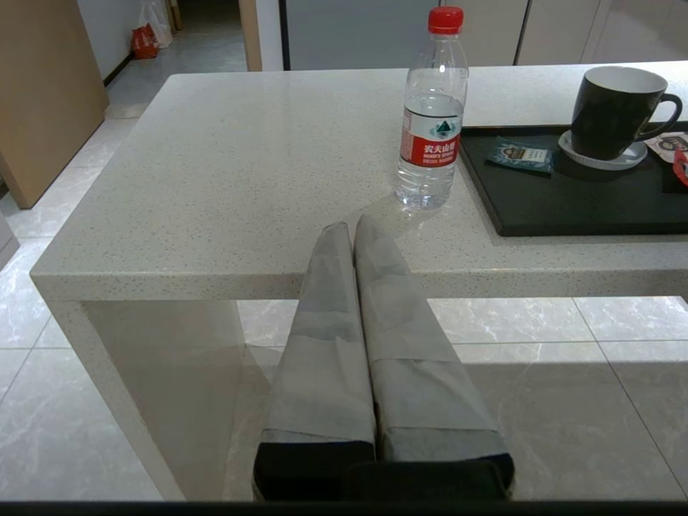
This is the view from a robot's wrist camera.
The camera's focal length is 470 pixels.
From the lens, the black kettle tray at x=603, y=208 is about 56.5 cm away.
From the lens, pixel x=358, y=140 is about 70.3 cm away.
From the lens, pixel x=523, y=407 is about 134.3 cm away.
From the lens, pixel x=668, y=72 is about 91.8 cm away.
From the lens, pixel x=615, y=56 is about 203.2 cm away.
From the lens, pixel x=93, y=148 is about 260.3 cm away.
